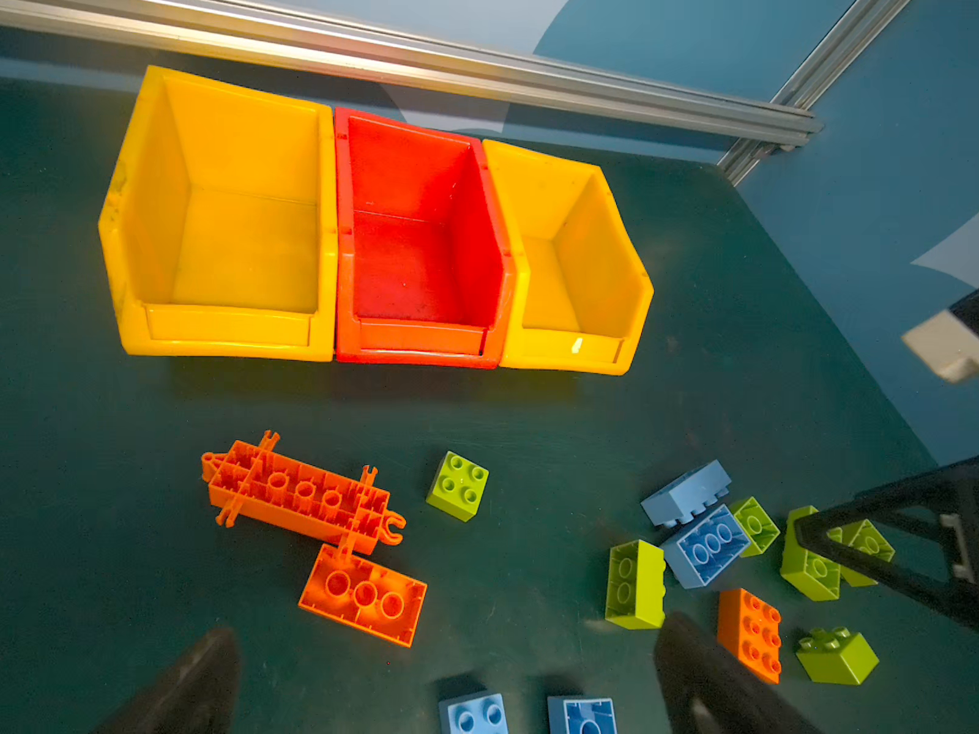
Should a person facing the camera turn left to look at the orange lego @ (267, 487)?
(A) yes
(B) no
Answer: B
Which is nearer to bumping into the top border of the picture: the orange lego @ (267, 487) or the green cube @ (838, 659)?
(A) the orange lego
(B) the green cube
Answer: A
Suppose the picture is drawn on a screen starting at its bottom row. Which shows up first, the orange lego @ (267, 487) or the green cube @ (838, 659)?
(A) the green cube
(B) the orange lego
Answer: A
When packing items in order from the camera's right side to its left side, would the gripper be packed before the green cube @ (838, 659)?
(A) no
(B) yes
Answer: A
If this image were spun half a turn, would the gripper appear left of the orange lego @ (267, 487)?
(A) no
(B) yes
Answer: B
